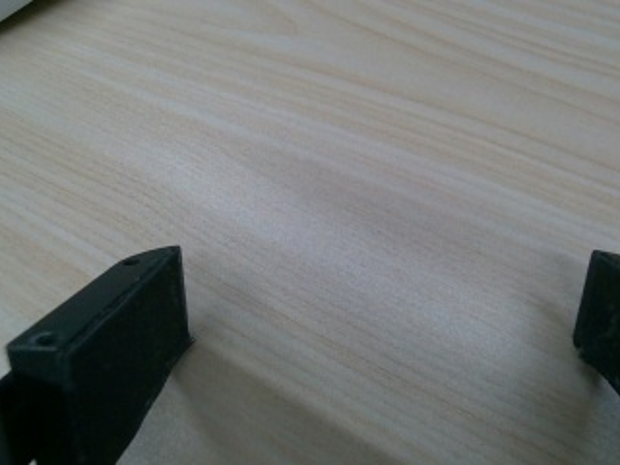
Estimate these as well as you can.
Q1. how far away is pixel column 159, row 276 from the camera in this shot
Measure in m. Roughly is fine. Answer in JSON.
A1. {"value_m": 0.08}

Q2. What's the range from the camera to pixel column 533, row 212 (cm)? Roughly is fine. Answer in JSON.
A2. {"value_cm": 11}

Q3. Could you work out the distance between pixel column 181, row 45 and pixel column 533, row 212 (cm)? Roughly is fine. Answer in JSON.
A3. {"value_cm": 13}

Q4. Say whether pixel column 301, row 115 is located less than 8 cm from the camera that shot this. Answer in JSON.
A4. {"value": false}

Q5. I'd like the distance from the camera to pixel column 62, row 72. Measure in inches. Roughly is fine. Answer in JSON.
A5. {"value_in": 6}

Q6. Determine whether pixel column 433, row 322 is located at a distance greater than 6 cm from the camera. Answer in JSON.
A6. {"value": true}

